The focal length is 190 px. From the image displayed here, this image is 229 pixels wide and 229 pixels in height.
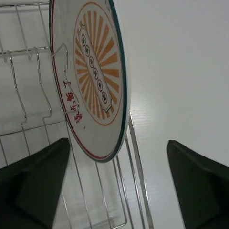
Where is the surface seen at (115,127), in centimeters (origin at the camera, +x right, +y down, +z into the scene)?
(0.1, 1.0, 14.8)

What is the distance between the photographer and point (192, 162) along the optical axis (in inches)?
3.87

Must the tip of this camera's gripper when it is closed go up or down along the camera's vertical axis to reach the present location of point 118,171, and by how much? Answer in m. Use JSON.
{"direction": "down", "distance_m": 0.076}

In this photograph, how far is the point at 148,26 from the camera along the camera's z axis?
34.3cm

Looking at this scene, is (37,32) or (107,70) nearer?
(107,70)

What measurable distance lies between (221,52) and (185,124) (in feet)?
0.571

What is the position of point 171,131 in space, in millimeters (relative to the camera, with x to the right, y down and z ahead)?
(109, 33, 358)

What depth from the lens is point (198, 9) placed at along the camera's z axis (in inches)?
14.57

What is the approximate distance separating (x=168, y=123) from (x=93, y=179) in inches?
6.71

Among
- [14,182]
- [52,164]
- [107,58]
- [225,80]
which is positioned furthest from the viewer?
[225,80]

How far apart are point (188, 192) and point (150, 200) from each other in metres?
0.274

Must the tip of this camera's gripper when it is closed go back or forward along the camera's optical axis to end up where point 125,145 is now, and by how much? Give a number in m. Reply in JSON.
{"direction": "forward", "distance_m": 0.185}

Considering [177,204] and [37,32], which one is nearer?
[37,32]

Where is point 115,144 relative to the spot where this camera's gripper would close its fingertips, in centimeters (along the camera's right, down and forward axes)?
(-0.1, 0.1, 0.6)

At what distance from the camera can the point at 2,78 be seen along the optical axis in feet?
0.924

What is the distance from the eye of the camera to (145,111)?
34.3 centimetres

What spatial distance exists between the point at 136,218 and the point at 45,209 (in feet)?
0.946

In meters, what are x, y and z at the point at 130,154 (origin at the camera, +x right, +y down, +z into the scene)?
(0.029, 0.072, 0.336)

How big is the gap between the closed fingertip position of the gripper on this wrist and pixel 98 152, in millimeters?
43

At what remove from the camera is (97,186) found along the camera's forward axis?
0.319 metres

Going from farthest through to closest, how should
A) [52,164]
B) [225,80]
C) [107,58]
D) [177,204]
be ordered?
[225,80] > [177,204] > [107,58] > [52,164]

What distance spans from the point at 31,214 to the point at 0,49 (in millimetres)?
273

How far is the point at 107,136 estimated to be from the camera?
163mm

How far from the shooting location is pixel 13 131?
286 millimetres

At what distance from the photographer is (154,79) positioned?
1.139 feet

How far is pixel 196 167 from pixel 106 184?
0.256 m

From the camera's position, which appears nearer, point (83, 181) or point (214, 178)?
point (214, 178)
